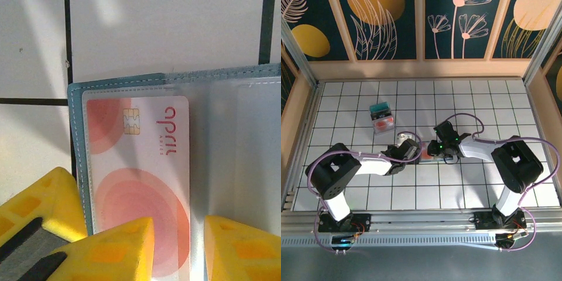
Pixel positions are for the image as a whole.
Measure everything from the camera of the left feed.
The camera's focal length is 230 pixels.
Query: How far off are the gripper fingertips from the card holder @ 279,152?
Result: Around 4.8 cm, I'd say.
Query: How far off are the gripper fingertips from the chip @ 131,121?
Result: Around 4.9 cm, I'd say.
